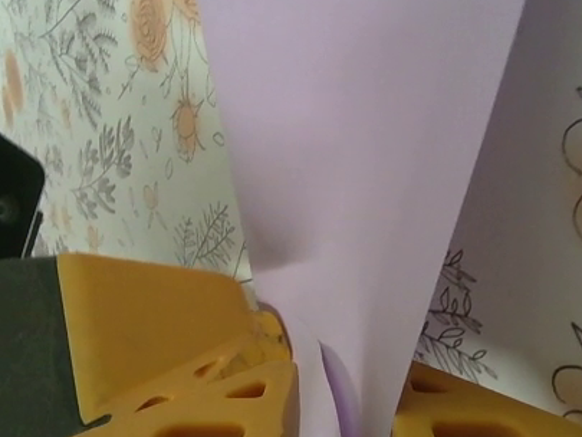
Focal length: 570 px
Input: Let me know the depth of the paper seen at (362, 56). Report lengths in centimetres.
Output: 9.9 centimetres.
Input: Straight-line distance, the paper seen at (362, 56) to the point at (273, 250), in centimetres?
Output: 5.6 centimetres.
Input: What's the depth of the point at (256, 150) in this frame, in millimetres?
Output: 132 millimetres.
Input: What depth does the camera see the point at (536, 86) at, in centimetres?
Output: 8.1 centimetres.
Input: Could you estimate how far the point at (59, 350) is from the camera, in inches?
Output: 4.3 inches.
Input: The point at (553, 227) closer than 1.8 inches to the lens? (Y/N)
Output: N.
